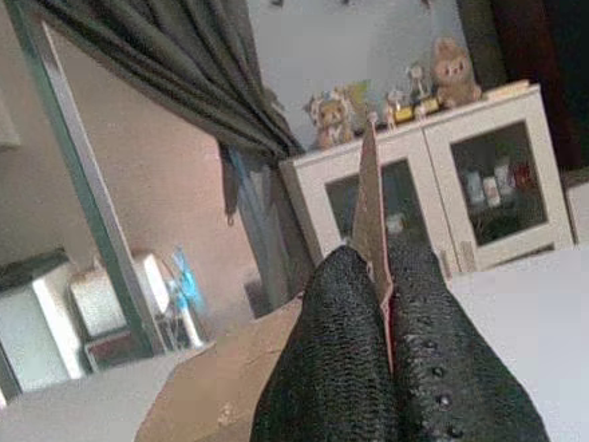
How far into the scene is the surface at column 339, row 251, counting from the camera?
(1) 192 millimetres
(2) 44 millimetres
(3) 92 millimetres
3
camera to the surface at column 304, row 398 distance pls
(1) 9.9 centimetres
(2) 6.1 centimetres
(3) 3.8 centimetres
2
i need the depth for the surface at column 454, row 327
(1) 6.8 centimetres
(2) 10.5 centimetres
1
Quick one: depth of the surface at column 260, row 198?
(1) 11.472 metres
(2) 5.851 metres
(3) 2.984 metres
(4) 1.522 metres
4
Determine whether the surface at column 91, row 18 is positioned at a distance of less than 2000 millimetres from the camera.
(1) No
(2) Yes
2
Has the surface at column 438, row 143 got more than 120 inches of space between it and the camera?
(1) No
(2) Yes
1
